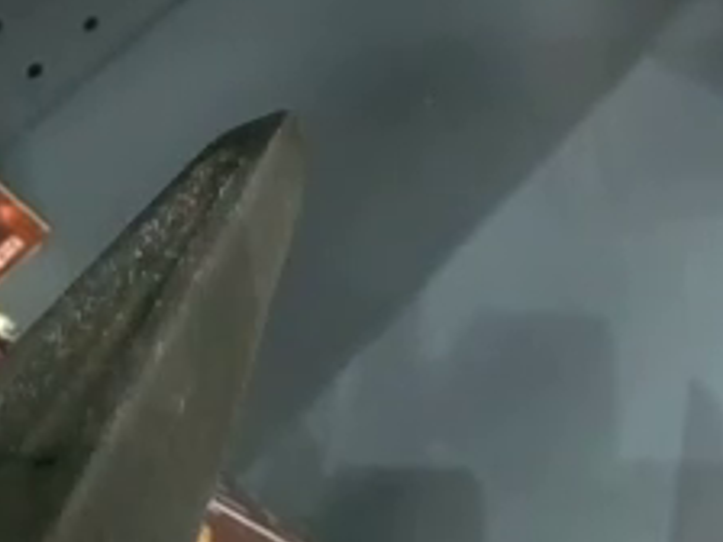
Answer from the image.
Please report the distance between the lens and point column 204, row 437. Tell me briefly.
Approximately 10.0 cm.
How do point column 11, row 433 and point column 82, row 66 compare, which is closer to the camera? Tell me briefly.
Should be point column 11, row 433.
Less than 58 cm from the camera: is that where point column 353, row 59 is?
yes
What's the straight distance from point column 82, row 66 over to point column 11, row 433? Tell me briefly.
~33.5 cm
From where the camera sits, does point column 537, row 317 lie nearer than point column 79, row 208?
yes
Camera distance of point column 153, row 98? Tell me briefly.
Roughly 39.5 cm from the viewpoint.
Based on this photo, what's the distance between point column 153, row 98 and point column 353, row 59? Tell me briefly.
They're about 7.1 cm apart.
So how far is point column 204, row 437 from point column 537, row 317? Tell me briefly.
The distance is about 22.8 cm.
